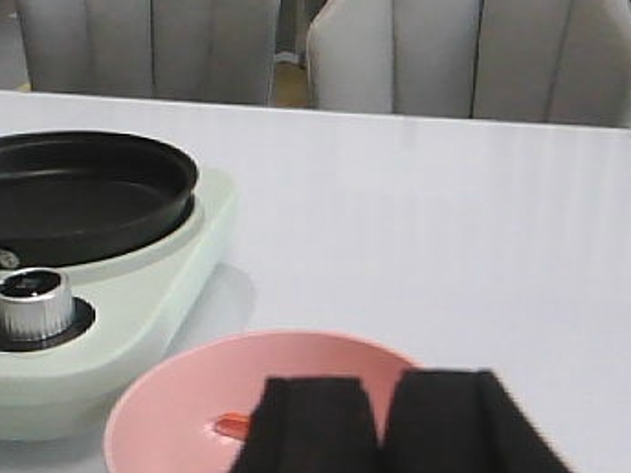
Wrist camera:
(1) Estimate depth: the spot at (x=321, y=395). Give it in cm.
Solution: 10.5
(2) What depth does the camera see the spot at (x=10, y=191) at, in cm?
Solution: 55.0
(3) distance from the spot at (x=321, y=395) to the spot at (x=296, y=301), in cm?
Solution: 44.7
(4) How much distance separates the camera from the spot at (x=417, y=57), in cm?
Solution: 131.0
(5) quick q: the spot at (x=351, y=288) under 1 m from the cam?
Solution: Yes
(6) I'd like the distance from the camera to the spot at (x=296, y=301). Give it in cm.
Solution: 55.1
